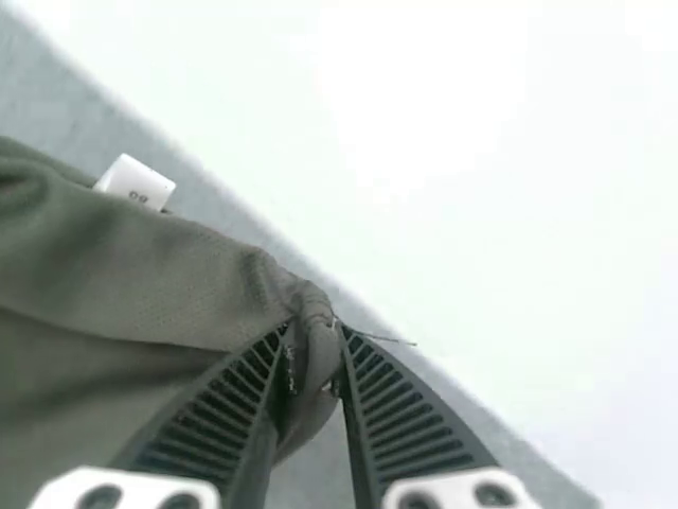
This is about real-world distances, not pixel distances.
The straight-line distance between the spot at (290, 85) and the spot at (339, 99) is 0.05 m.
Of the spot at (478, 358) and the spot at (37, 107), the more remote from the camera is the spot at (478, 358).
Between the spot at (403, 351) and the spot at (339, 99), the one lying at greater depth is the spot at (403, 351).
